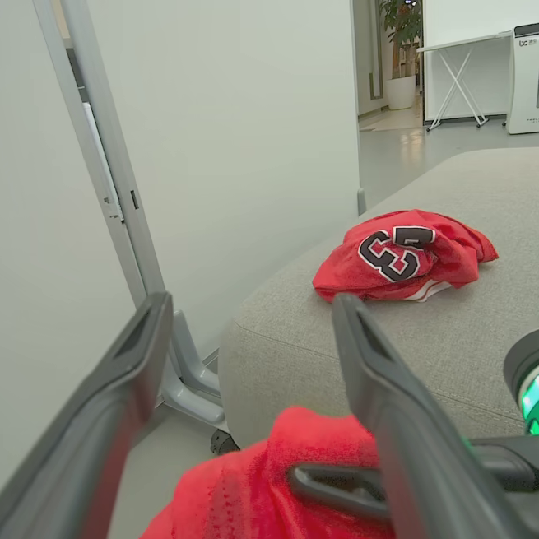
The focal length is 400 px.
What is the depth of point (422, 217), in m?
0.500
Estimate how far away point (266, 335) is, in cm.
54.6
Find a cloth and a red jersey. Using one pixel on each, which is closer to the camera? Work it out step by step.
Cloth: at (241, 511), depth: about 12.7 cm
Red jersey: at (406, 254), depth: about 45.7 cm
Comparison: 12.7 < 45.7
Answer: cloth
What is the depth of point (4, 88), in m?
0.557
